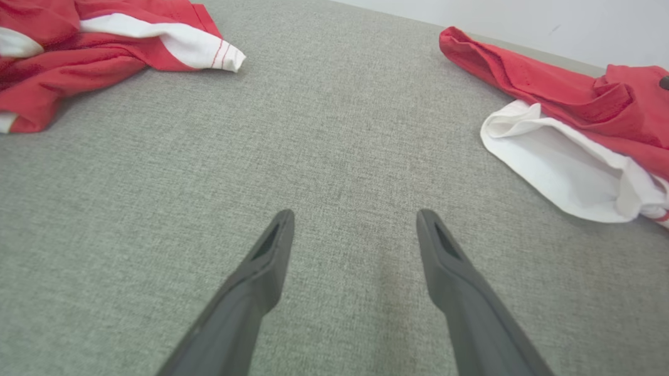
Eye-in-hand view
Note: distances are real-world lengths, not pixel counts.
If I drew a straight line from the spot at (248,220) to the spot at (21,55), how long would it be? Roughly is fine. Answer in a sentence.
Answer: The actual distance between the spot at (248,220) and the spot at (21,55) is close to 16 cm.
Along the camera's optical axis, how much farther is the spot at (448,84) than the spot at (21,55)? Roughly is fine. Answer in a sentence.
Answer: From the camera, the spot at (448,84) is more distant than the spot at (21,55) by 7 cm.
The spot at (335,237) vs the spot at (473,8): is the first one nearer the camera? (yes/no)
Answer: yes
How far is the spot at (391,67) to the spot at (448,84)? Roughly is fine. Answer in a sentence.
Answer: A straight line from the spot at (391,67) to the spot at (448,84) would be 5 cm long.
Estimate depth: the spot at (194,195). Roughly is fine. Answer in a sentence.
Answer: The spot at (194,195) sits 15 cm from the camera.
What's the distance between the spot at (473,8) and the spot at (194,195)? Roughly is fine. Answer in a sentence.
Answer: A straight line from the spot at (473,8) to the spot at (194,195) would be 57 cm long.
